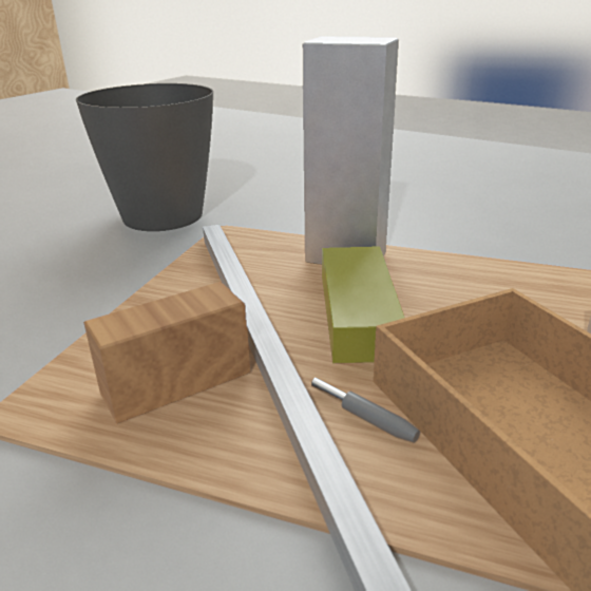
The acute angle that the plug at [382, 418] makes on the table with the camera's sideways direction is 42 degrees.
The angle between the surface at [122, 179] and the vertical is 11 degrees.
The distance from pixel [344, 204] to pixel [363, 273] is 5.0 cm.
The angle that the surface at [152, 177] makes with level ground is 79 degrees.
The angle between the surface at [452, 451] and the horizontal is 90 degrees.
